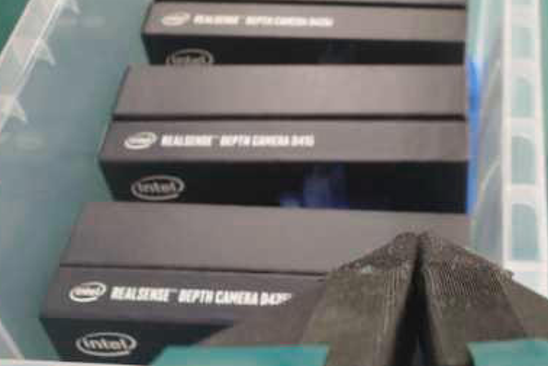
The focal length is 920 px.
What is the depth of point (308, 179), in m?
0.358
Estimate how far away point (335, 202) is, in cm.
36.7
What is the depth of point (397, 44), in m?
0.402
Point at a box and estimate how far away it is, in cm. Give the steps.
Location: (384, 145)
Edge pixels: (105, 138), (467, 138)
Apparent size = 467 - 105 = 362 px
Actual size ~ 14.2 cm
Depth = focal length * actual size / apparent size = 920 * 14.2 / 362 = 36.1 cm
